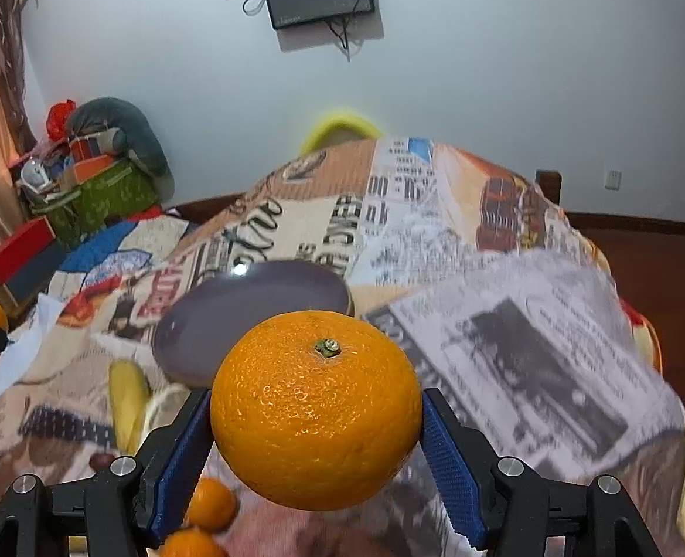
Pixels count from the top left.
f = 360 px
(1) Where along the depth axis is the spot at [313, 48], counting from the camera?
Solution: Approx. 123.5 centimeters.
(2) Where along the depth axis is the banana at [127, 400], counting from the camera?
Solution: Approx. 23.5 centimeters.
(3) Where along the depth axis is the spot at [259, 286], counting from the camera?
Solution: Approx. 38.6 centimeters.
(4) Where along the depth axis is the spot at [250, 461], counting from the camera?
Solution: Approx. 8.2 centimeters.
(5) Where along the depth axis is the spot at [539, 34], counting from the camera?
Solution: Approx. 102.5 centimeters.
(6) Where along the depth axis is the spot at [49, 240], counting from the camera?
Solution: Approx. 90.5 centimeters.
